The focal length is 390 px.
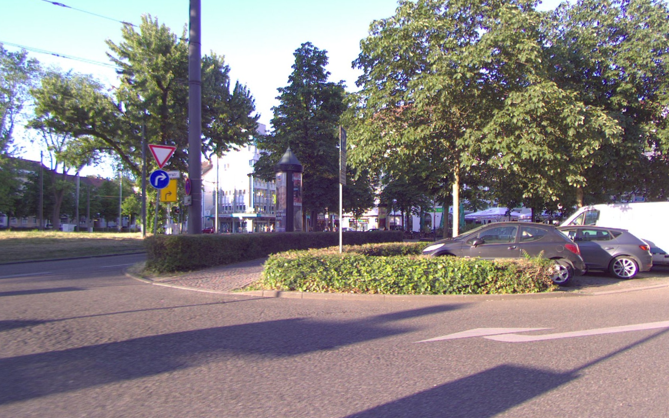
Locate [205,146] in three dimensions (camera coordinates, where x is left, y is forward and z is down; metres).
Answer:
(15.23, 45.83, -7.05)

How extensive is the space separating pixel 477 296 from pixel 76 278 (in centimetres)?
884

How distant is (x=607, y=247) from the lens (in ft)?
36.7

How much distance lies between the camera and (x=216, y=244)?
11.9 meters

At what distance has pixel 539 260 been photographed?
8.31 metres

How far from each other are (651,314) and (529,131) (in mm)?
6490

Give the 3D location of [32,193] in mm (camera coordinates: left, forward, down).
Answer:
(52479, 66623, -2496)

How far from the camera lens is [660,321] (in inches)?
239

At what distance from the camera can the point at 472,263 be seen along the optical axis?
26.5ft

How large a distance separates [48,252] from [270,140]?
12860 mm

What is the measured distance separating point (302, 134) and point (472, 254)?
15330 mm

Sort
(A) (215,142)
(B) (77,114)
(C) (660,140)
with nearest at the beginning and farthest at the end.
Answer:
1. (C) (660,140)
2. (B) (77,114)
3. (A) (215,142)

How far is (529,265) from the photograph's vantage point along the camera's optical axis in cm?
834

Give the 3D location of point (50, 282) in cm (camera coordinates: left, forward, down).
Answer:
(617, 831, 154)

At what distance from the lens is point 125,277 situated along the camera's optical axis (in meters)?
9.31

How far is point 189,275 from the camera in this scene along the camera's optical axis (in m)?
9.50

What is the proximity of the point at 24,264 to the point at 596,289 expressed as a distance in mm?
16719

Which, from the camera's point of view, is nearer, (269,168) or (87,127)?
(269,168)

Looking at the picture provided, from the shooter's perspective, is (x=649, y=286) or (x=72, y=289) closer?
(x=72, y=289)

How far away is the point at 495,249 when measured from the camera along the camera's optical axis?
9.89 metres

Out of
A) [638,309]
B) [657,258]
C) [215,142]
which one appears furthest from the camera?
[215,142]

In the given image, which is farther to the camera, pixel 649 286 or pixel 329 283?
pixel 649 286

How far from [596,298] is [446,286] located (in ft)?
9.59
